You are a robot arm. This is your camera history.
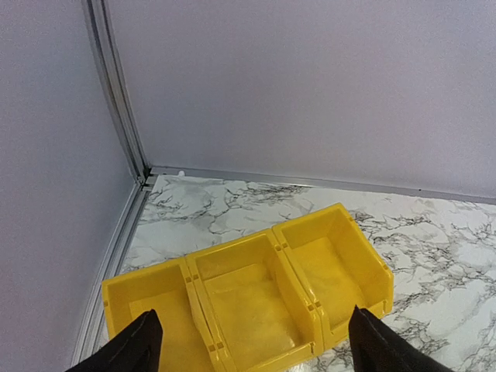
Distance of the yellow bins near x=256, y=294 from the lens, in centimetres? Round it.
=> About 36 centimeters
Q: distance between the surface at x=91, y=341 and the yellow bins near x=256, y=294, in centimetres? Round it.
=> About 27 centimeters
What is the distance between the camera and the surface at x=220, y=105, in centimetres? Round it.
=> About 44 centimeters
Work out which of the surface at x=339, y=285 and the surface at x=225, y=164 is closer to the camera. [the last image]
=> The surface at x=339, y=285
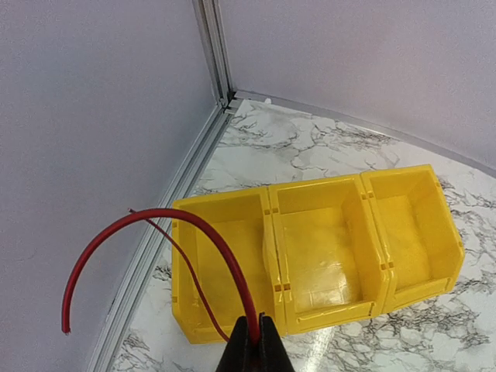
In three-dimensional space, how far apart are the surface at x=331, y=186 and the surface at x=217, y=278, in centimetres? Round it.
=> About 20 centimeters
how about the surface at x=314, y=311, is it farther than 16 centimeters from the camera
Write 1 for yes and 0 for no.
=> 1
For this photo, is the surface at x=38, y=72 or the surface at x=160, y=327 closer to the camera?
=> The surface at x=38, y=72
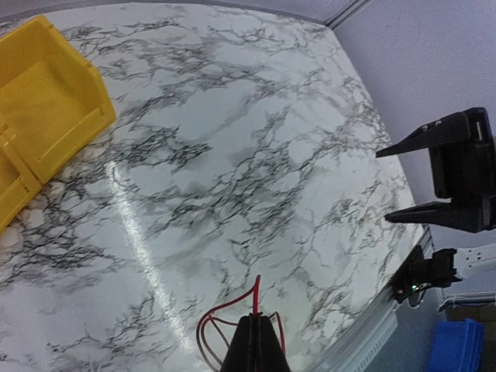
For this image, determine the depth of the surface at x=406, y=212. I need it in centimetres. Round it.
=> About 18 centimeters
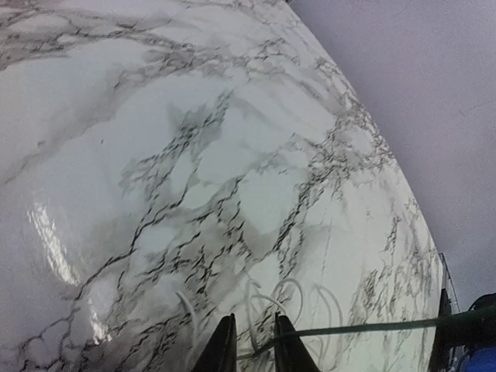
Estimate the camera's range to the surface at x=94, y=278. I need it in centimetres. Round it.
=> About 10 centimeters
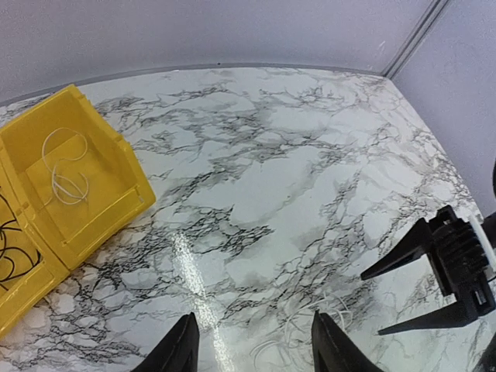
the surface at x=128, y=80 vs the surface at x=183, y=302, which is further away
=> The surface at x=128, y=80
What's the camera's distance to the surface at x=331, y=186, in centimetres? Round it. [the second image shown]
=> About 32 centimeters
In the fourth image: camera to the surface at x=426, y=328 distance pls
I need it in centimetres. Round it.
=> About 29 centimeters
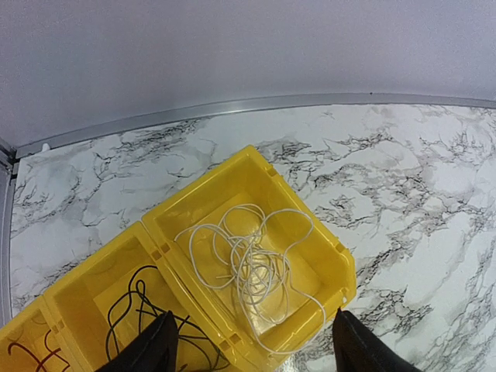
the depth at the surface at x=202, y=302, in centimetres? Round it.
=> About 18 centimeters
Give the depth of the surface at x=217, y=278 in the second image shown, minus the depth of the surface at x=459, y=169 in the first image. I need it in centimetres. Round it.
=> -13 centimeters
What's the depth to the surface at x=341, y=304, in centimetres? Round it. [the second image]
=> About 31 centimeters
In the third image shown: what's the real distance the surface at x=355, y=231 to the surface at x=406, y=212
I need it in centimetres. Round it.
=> About 32 centimeters
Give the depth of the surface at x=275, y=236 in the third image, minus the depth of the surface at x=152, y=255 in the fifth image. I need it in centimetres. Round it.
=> 13 centimeters
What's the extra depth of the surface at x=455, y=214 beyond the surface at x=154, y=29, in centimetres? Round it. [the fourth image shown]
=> About 28 centimeters
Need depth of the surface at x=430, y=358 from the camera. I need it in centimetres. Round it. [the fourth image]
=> About 28 centimeters
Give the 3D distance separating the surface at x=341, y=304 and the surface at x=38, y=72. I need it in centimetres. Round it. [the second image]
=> About 44 centimeters
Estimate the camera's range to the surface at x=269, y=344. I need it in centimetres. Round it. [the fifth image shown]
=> About 25 centimeters
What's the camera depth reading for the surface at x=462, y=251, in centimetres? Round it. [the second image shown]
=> About 26 centimeters
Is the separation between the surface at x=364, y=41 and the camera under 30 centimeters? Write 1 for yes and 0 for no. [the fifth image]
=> 0
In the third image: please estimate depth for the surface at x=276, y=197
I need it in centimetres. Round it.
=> About 41 centimeters
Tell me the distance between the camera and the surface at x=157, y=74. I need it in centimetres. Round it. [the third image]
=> About 35 centimeters
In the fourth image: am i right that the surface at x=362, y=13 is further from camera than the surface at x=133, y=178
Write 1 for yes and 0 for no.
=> 1
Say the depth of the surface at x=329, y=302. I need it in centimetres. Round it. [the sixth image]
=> About 23 centimeters
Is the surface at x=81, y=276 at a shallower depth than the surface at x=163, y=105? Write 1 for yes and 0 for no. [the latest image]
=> 1
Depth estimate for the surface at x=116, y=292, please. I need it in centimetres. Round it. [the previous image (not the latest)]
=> About 23 centimeters
